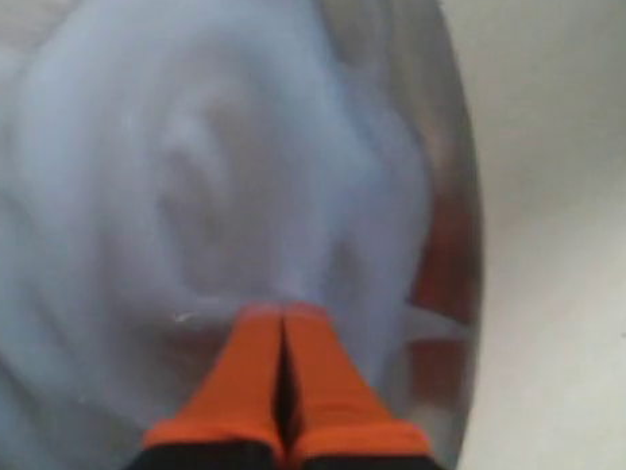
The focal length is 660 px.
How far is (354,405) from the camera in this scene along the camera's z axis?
0.088 m

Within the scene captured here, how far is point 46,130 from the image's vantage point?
106 millimetres

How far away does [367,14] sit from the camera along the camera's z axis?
117 mm

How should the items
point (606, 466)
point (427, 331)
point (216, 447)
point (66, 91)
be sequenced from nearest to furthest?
point (216, 447) < point (66, 91) < point (427, 331) < point (606, 466)

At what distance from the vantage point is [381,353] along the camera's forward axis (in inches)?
5.24

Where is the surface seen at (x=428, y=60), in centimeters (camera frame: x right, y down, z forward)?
(2.2, -3.3, 12.3)

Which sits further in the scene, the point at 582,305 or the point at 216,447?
the point at 582,305

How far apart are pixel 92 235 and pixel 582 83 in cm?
9.9

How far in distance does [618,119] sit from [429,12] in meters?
0.048

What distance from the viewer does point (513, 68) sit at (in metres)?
0.129

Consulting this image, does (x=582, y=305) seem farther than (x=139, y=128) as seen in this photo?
Yes

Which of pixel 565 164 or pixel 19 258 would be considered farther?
pixel 565 164

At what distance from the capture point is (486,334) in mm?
143

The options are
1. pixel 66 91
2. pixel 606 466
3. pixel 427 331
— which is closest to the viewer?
pixel 66 91

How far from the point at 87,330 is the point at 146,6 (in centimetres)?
5.6

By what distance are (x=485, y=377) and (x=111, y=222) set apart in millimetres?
84

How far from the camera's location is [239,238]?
4.74 inches

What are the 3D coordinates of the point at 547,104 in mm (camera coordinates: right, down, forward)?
(46, -26, 133)

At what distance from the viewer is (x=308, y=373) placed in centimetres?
9.6

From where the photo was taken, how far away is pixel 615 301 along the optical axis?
151 millimetres

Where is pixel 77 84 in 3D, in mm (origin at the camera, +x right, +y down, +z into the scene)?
(-38, -25, 106)

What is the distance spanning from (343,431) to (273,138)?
2.17 inches

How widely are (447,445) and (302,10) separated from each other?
0.094 meters
